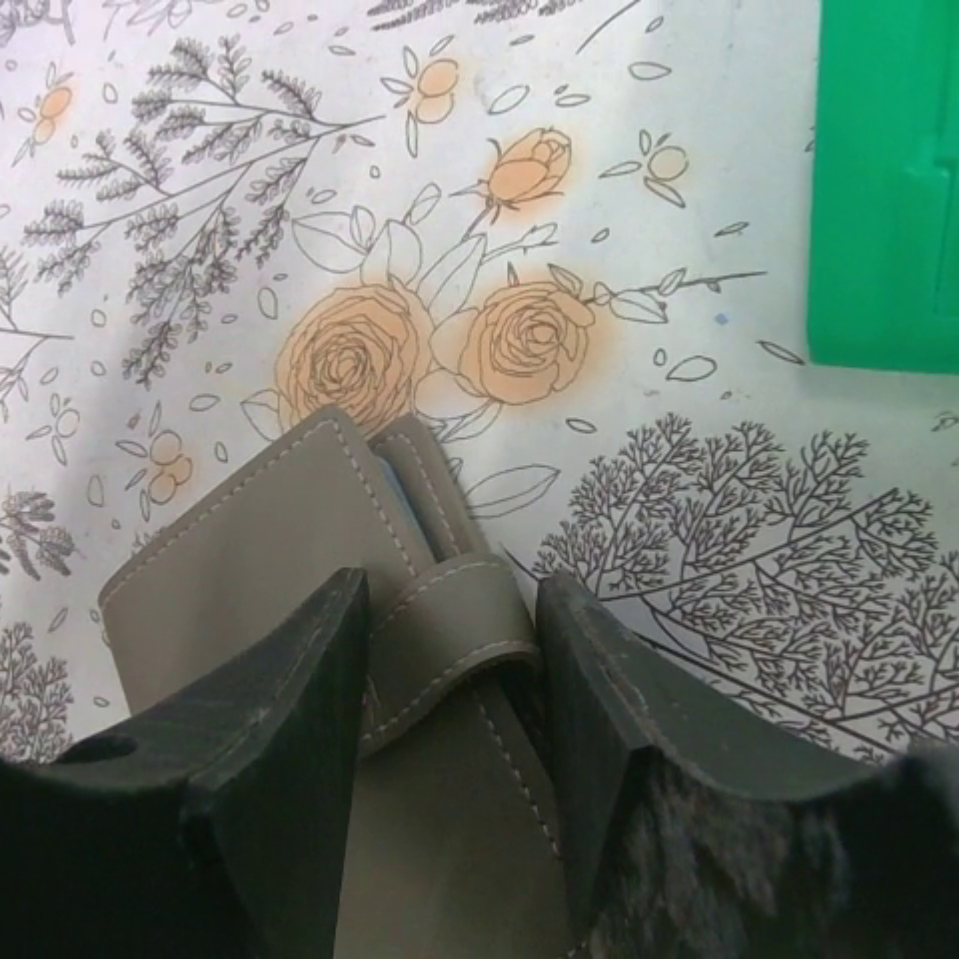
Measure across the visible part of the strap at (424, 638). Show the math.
True size ≈ 1.8 cm
Edge pixels: (402, 595), (451, 691)
Size in the image = √((451 − 402)² + (691 − 595)²) = 108 px
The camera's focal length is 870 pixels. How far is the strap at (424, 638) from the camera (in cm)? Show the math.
Depth = focal length × true size ÷ size in the image = 870 × 1.8 ÷ 108 = 14.5 cm
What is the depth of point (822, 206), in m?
0.10
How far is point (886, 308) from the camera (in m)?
0.11
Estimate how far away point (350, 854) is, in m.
0.15
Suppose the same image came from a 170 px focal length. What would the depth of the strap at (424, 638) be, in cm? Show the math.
Depth = focal length × true size ÷ size in the image = 170 × 1.8 ÷ 108 = 2.8 cm
